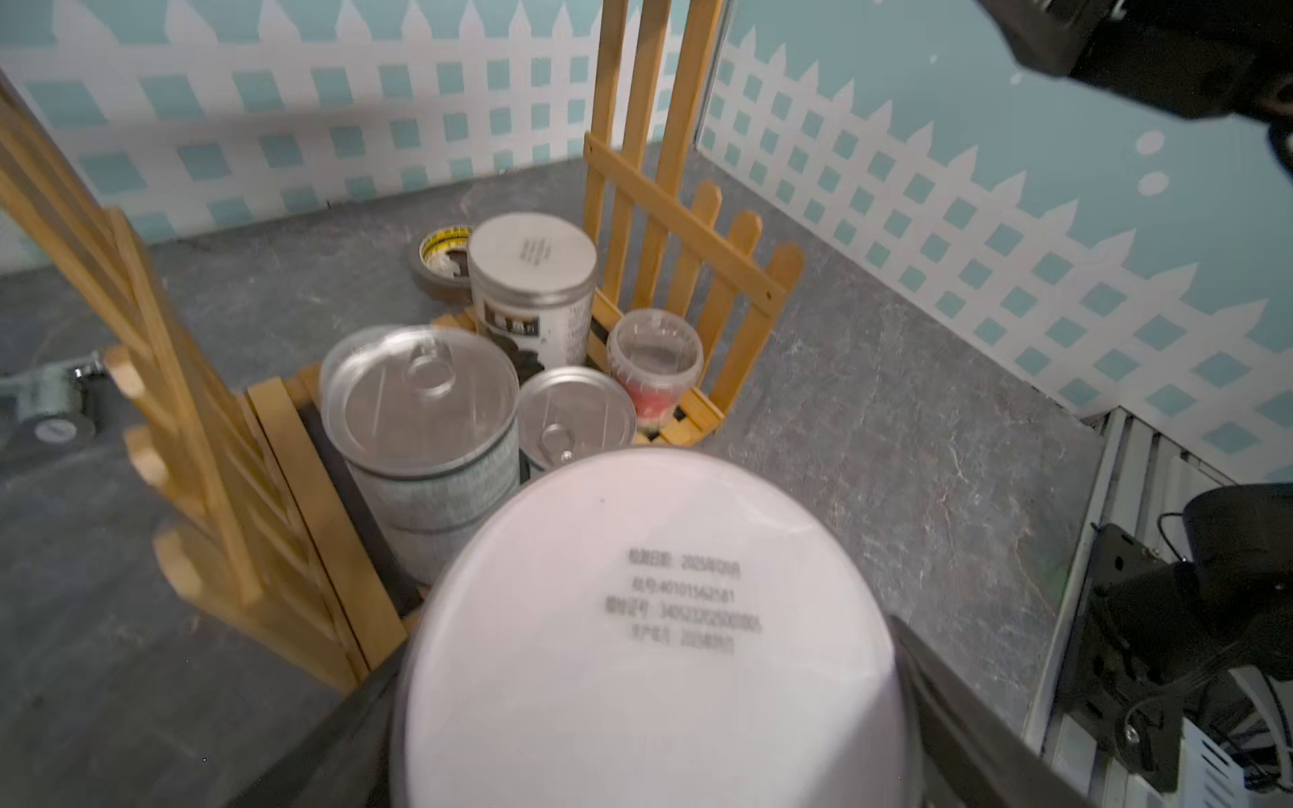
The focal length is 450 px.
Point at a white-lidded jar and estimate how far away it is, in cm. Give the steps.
Position in the image: (532, 256)
Edges: (532, 212), (532, 365)
Size in pixels = 365 - 212 = 153 px
Physical size ≈ 10.2 cm
Distance = focal length × physical size / size in pixels = 450 × 10.2 / 153 = 30.0 cm
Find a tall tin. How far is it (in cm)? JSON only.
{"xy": [419, 391], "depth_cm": 19.2}
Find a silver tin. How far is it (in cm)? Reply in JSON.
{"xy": [576, 419], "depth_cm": 27.3}
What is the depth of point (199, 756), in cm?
21.0
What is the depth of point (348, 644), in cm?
22.9
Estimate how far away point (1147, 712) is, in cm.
31.3
